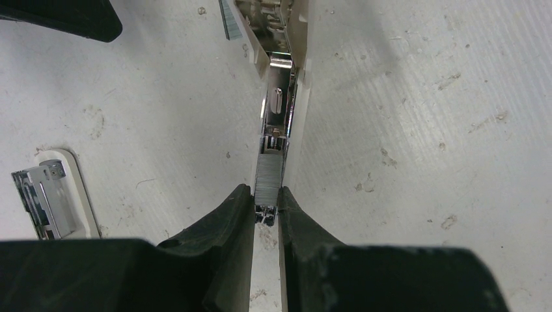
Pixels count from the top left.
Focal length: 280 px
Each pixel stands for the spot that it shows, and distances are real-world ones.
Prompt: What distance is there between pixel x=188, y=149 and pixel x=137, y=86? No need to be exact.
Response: 0.06 m

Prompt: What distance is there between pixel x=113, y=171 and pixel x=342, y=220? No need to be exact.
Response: 0.17 m

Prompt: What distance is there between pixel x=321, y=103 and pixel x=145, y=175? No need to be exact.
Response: 0.14 m

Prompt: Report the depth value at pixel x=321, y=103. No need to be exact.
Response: 0.18 m

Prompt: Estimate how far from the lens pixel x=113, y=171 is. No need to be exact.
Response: 0.21 m

